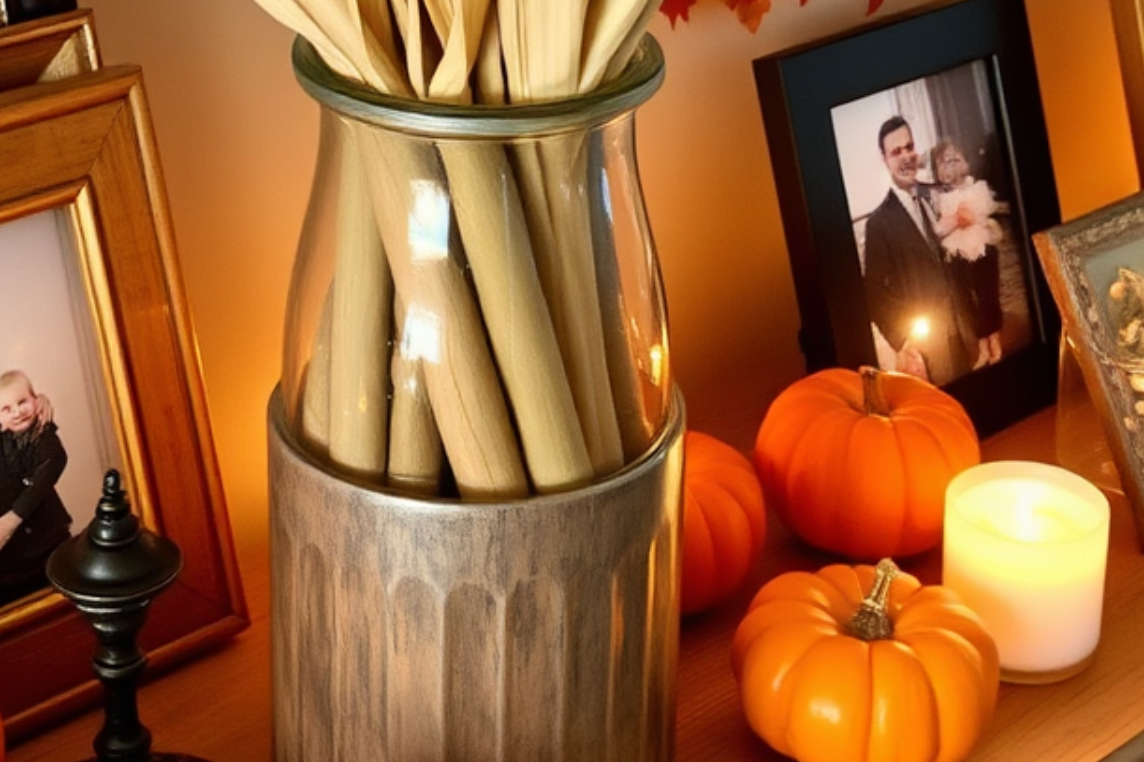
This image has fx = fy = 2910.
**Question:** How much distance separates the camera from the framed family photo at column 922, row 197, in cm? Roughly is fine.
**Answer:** I'd estimate 119 cm.

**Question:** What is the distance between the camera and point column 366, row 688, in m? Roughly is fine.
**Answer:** 0.85 m from the camera.

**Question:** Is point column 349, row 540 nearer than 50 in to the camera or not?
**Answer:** yes

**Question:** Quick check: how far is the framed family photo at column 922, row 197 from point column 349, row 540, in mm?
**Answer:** About 418 mm, straight-line.

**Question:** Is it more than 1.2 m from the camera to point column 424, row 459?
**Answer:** no

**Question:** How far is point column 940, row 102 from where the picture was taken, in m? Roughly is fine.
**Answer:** Depth: 1.21 m.

